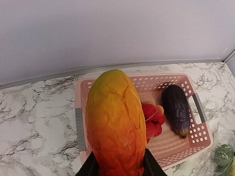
closer one (the grey handle strip near (79,129), the orange fruit near (114,121)): the orange fruit
est. distance the orange fruit near (114,121) to the grey handle strip near (79,129): 15.2 cm
camera depth of the surface at (161,81): 31.8 cm
the surface at (172,4) depth from viewpoint: 24.1 cm
